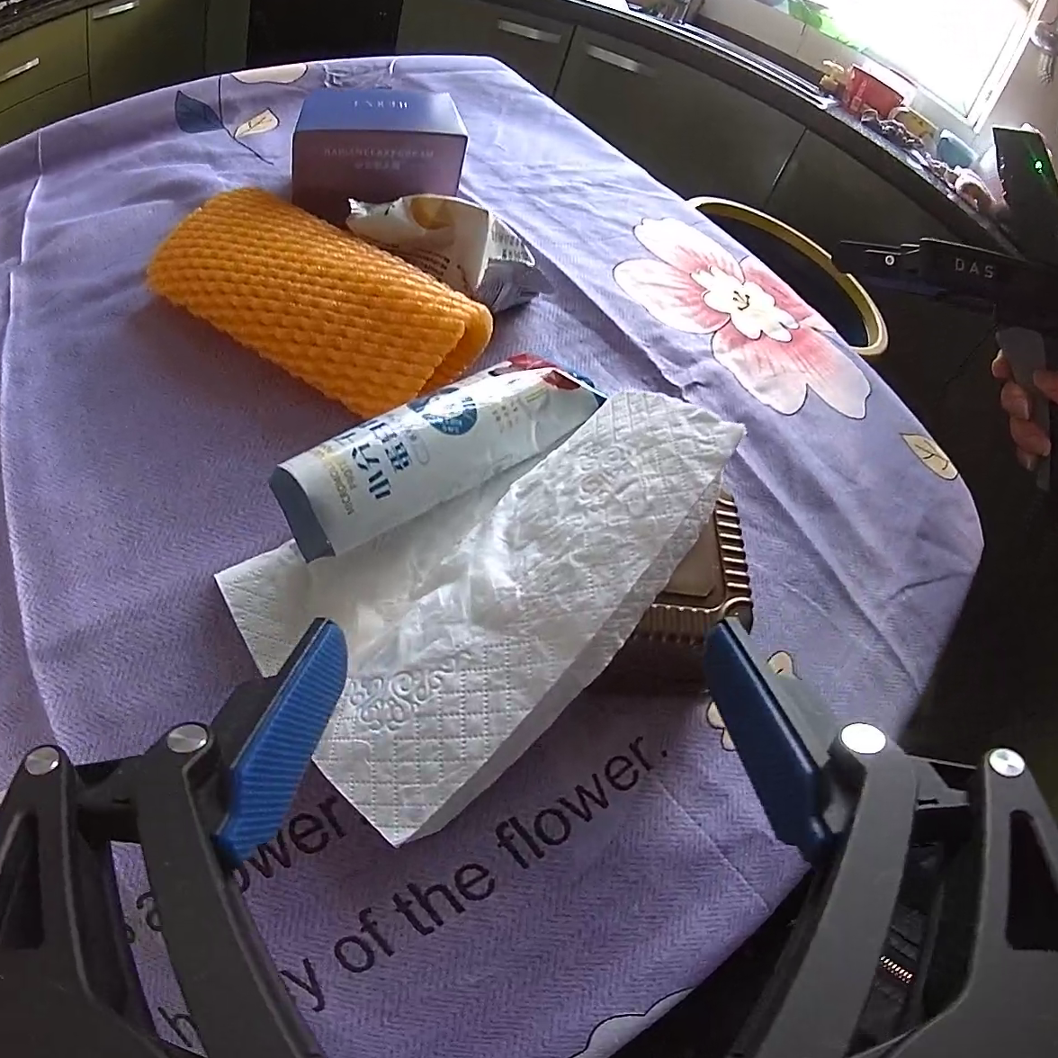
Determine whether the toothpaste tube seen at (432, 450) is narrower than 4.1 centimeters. yes
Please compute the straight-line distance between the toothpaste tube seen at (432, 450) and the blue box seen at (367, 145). roughly 15.6 centimeters
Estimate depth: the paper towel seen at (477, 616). roughly 12.1 centimeters
